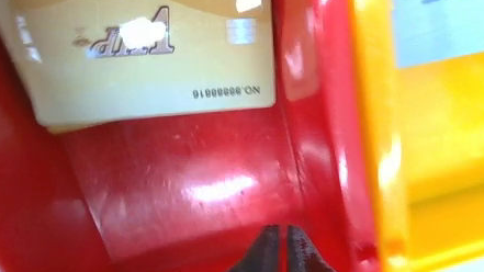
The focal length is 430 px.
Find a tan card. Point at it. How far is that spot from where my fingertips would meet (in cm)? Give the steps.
Where the fingertips would meet: at (282, 236), depth ≈ 14.9 cm
Tan card: at (130, 35), depth ≈ 14.6 cm
Ahead = object depth - fingertip depth = 14.6 - 14.9 = -0.3 cm
Right of the fingertips ≈ -5.2 cm
Down from the fingertips ≈ -6.8 cm
Total distance = √(ahead² + right² + down²) = √((-0.3)² + (-5.2)² + (-6.8)²) = 8.6 cm
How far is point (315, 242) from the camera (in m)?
0.210
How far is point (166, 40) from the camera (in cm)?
14.9
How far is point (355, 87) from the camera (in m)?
0.121
